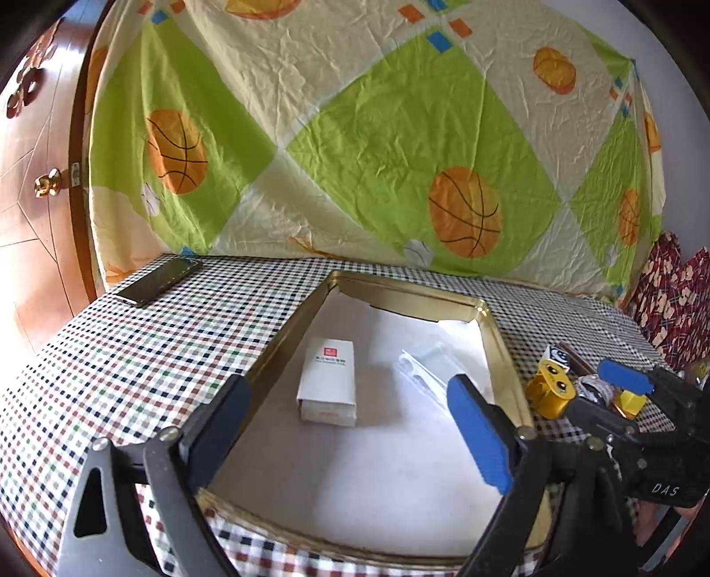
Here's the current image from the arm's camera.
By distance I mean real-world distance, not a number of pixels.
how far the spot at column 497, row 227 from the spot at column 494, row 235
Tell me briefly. Around 0.6in, point to point.
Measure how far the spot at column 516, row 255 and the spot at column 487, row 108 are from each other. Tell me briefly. approx 11.2in
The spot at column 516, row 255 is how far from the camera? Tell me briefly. Roughly 17.8in from the viewpoint.
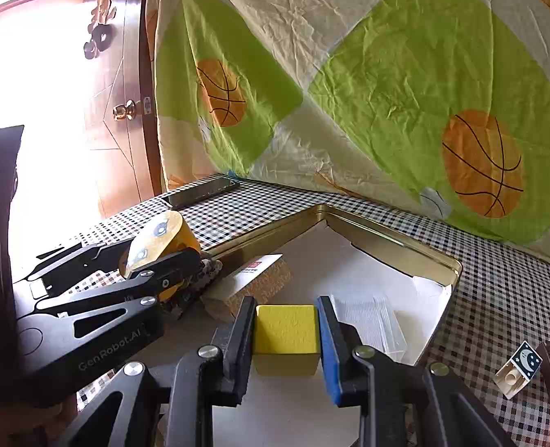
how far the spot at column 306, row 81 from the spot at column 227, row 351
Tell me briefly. Around 17.0in, point to point.
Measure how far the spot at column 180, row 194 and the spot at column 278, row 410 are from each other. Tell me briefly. approx 17.5in
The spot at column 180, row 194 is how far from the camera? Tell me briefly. Roughly 19.3in from the viewpoint.
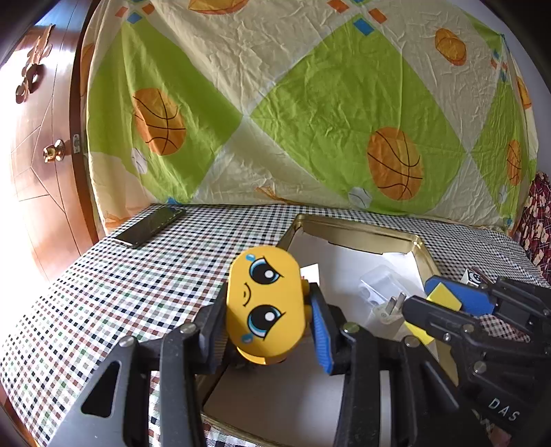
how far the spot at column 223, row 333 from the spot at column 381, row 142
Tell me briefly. Around 16.9in, point to point.
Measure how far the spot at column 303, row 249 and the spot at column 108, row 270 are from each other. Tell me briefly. approx 11.5in
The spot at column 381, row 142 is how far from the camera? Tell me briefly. Roughly 13.8in from the viewpoint.
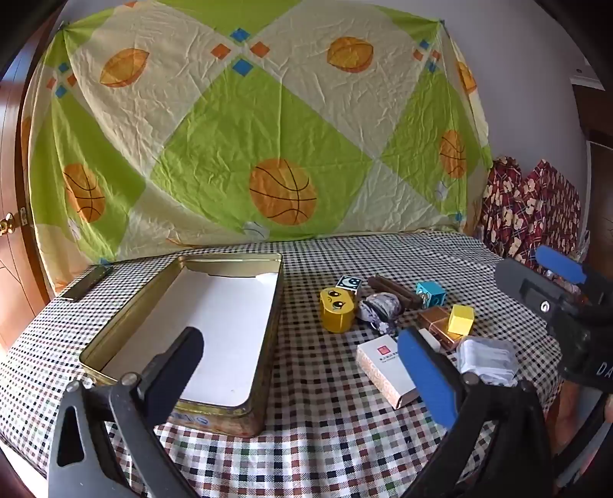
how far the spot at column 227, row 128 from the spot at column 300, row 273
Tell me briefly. Around 13.4in, point to point.
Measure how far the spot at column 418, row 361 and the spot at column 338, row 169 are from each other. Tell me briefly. approx 19.9in
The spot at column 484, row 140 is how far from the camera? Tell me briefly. Roughly 21.9in from the viewpoint.
